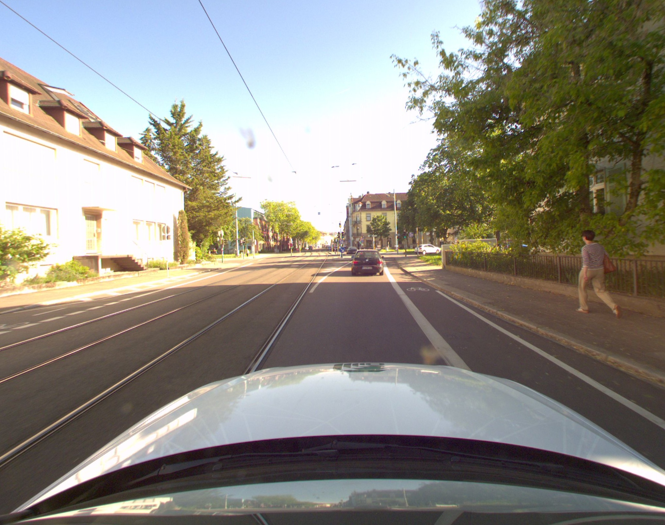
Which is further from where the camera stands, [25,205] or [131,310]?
[25,205]

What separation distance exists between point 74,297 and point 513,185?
15.5m

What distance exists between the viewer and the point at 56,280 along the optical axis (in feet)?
49.9

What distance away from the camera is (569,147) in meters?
5.60

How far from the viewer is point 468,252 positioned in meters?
14.1

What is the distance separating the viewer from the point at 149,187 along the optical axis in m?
25.6

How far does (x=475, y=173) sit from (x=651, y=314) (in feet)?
17.8

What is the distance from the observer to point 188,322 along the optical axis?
6962mm

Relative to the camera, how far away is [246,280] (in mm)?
15509

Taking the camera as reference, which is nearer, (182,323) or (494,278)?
(182,323)

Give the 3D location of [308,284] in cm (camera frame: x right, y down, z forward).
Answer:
(-92, 88, 1302)

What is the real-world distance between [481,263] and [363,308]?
7.86 metres

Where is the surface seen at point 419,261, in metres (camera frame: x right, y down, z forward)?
(7.32, -0.11, 25.72)

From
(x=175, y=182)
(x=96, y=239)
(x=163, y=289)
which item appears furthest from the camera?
(x=175, y=182)

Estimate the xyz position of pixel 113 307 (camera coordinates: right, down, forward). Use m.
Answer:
(-6.35, 1.27, 9.78)

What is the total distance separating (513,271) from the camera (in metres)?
10.7

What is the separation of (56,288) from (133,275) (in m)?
5.36

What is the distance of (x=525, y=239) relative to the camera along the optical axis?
949 centimetres

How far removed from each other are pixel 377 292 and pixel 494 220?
5.51 meters

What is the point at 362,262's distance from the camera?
51.9 feet

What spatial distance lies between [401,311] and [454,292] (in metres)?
3.23

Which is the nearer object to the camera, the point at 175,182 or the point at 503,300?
the point at 503,300

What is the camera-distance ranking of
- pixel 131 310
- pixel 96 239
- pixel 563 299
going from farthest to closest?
pixel 96 239 → pixel 131 310 → pixel 563 299
